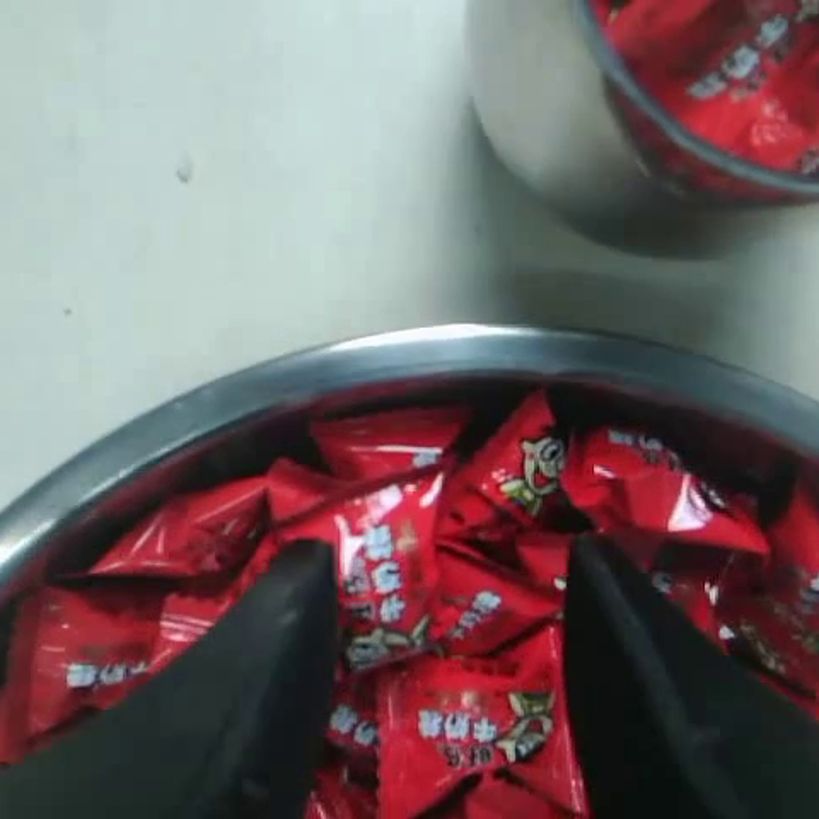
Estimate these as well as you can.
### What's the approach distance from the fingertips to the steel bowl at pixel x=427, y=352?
2.6 centimeters

